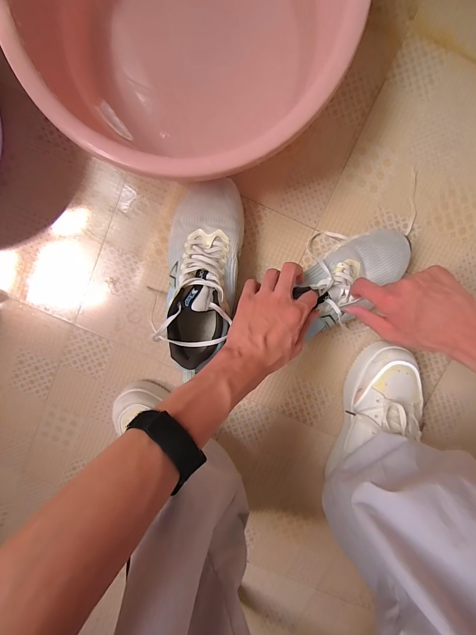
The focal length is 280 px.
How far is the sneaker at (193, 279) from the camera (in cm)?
39.2
